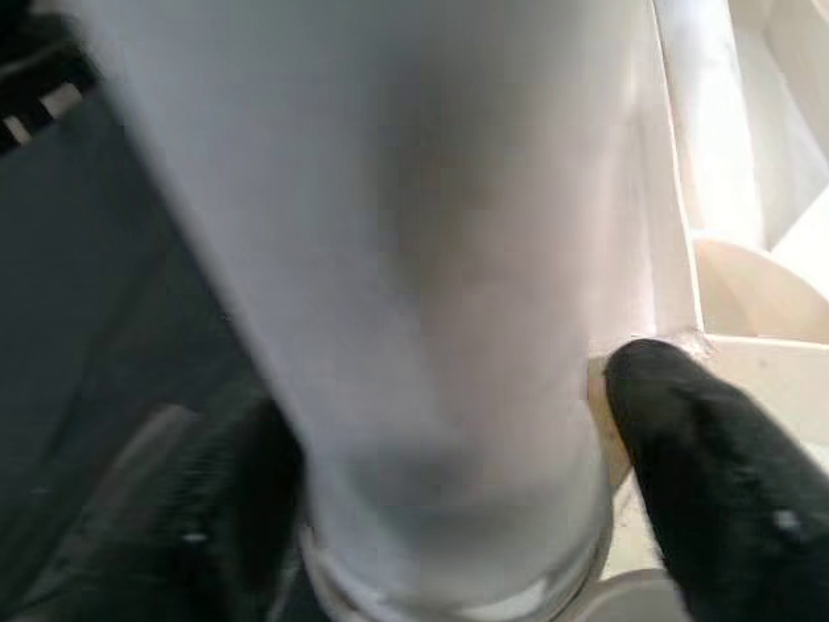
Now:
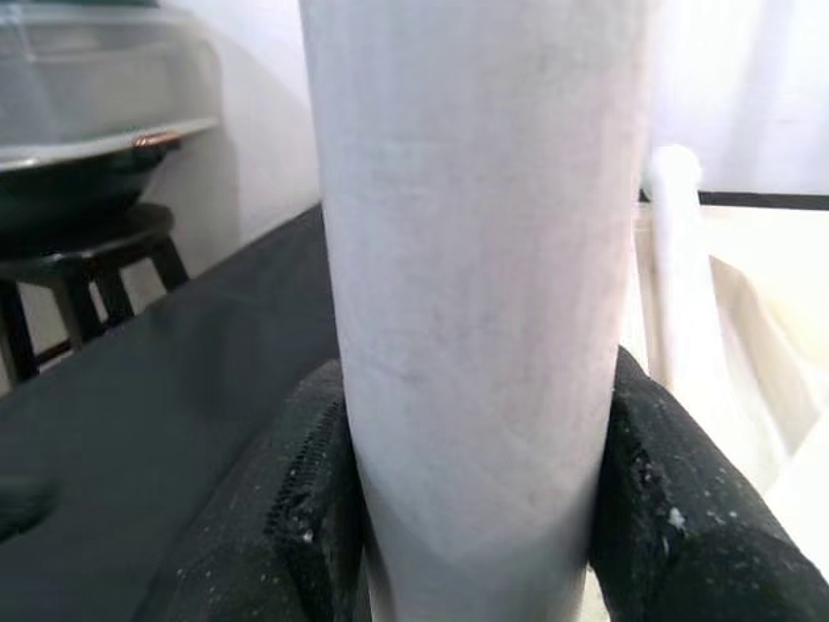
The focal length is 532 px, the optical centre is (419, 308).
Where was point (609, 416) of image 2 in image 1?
on the gripper
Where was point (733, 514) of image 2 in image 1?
on the gripper
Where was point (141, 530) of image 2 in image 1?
[37, 397]
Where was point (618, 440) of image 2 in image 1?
on the gripper
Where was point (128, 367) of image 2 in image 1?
[11, 227]
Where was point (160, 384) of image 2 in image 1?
[52, 242]
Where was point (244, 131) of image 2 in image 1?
out of view
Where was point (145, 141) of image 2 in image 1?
out of view
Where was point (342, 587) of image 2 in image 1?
on the gripper
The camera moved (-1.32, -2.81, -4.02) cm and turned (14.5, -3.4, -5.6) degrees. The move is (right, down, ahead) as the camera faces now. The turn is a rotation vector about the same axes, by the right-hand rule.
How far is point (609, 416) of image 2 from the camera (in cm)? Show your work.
Same point in image 1: it moves with the camera, so can't triangulate
Depth ≈ 6.7 cm
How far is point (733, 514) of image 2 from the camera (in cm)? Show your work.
Same point in image 1: it moves with the camera, so can't triangulate
Depth ≈ 5.7 cm
